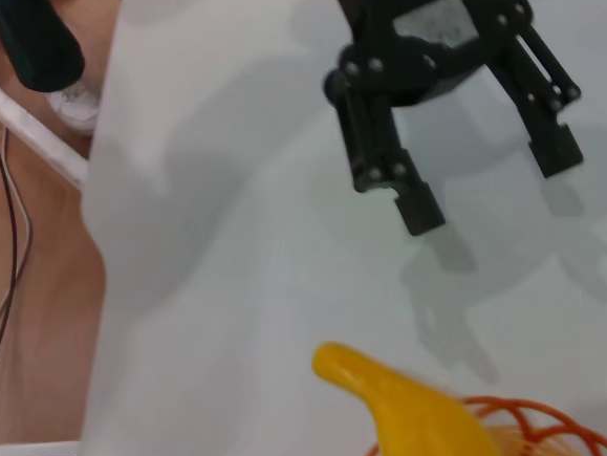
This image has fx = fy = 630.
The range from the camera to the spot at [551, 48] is 39.2cm.
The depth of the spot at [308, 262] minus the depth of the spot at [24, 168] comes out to -122.5cm.
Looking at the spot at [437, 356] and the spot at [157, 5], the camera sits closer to the spot at [437, 356].
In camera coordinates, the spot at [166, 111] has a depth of 41.7cm.
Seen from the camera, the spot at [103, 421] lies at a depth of 30.7cm.
